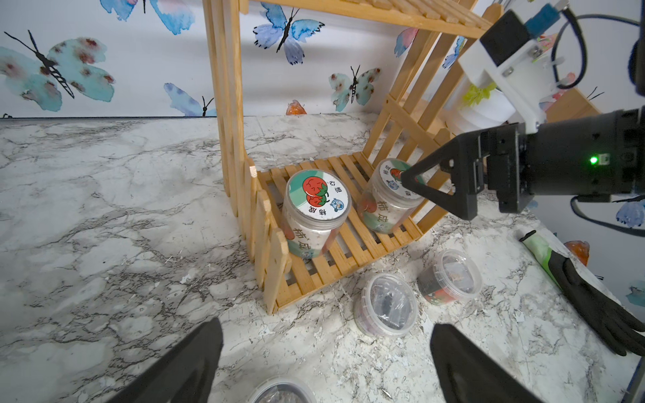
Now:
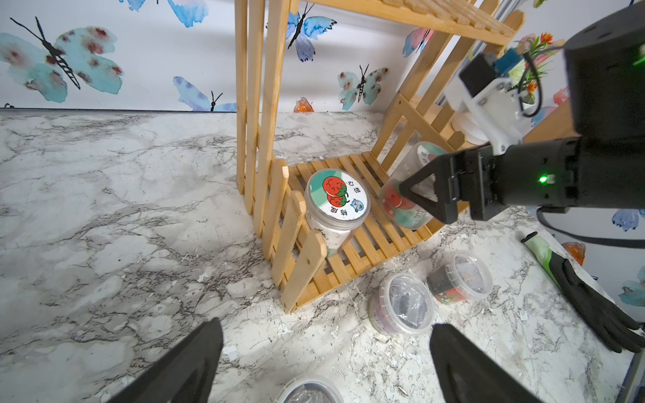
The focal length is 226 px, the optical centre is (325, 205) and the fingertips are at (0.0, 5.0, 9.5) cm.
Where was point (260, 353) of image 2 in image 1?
[240, 354]
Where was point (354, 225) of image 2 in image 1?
[333, 224]
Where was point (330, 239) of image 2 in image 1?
[311, 239]
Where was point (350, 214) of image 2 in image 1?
[329, 213]
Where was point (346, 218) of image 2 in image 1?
[325, 217]
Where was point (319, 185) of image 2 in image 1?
[298, 186]
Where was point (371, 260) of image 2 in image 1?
[357, 260]
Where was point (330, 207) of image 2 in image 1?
[309, 206]
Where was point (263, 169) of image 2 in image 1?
[239, 169]
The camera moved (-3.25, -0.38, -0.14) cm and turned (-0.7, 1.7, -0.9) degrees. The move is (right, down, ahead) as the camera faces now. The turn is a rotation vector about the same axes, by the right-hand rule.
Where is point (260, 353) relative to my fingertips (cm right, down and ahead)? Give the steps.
Match in image 1: (240, 354)
Lens distortion: small
With the camera's turn undone = (240, 354) rotated by (0.7, -1.7, 0.9) degrees = (231, 350)
Disparity in x = 231 - 260 = -29 px
Pixels from centre = 231 - 325 = -94 px
Depth = (focal length * move right - pixels from centre * move ahead) / disparity = (226 * (-3.25) - (-94) * (-0.14)) / (-29) = (-734.5 - 13.16) / (-29) = -747.66 / (-29) = 25.8 cm
Right of the camera: about -7.5 cm
Down from the camera: about 15.9 cm
From the fingertips = (right, down, depth) - fingertips = (-7.5, 15.9, 25.8) - (0.0, 5.0, 9.5) = (-7.5, 10.9, 16.3) cm
Between the fingers? no
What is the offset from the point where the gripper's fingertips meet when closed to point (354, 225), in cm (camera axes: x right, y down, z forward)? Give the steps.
Match in image 1: (333, 224)
Lens distortion: small
With the camera's turn undone = (333, 224) rotated by (0.7, -1.7, 0.9) degrees = (326, 221)
Disparity in x = 326 - 354 = -28 px
Pixels from centre = 326 - 325 = 1 px
Depth = (focal length * move right - pixels from centre * move ahead) / disparity = (226 * (-3.25) - 1 * (-0.14)) / (-28) = (-734.5 - (-0.14)) / (-28) = -734.36 / (-28) = 26.2 cm
Right of the camera = (x - centre x) * depth / focal length = (354 - 325) * 26.2 / 226 = 3.4 cm
Down from the camera = (y - centre y) * depth / focal length = (225 - 205) * 26.2 / 226 = 2.3 cm
From the fingertips = (right, down, depth) - fingertips = (3.4, 2.3, 26.2) - (0.0, 5.0, 9.5) = (3.4, -2.7, 16.7) cm
Between the fingers? no
